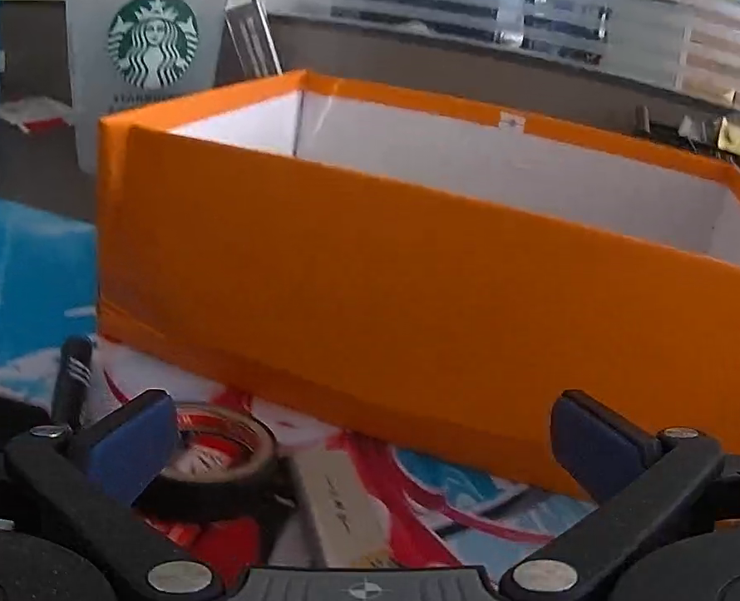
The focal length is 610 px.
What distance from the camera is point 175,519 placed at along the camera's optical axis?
187mm

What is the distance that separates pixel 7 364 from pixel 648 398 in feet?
0.853

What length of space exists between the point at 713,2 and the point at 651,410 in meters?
0.398

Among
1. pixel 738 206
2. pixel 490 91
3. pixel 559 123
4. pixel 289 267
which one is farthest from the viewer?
pixel 490 91

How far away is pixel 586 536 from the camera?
6.4cm

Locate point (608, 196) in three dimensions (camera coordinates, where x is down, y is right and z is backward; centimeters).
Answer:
(-6.2, 14.6, -35.8)

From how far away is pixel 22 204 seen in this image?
401mm

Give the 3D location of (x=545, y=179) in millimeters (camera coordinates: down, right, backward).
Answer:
(-73, 108, -368)

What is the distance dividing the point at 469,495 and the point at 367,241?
101 millimetres

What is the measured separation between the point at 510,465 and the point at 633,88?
369 mm

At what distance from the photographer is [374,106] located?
0.385 m

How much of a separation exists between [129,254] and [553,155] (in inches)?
9.87

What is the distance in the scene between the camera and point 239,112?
0.334 m

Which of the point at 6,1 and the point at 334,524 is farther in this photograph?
the point at 6,1

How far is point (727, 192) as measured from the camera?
1.074 ft

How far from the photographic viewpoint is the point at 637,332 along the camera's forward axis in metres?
0.185

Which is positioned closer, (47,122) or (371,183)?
(371,183)

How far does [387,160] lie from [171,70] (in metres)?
0.186

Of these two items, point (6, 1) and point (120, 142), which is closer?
point (120, 142)

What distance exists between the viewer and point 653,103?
45.6cm

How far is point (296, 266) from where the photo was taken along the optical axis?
0.218m

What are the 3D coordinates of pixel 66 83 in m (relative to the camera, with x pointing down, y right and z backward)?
(-0.271, -0.389, -0.691)

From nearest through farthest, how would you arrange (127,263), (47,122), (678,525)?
(678,525) → (127,263) → (47,122)
